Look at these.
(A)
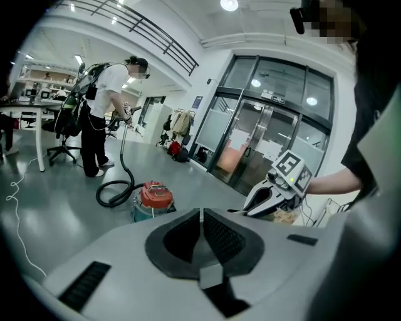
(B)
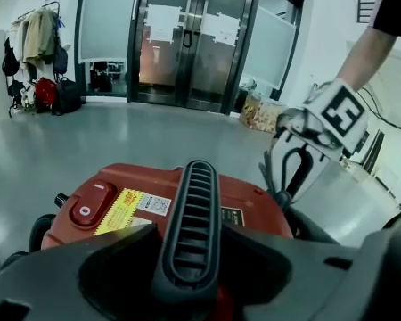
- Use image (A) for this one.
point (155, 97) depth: 507 centimeters
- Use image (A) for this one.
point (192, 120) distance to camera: 276 centimeters
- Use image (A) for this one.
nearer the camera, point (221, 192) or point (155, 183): point (155, 183)
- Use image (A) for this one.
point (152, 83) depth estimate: 358 centimeters
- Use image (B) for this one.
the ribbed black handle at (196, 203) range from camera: 11 centimeters
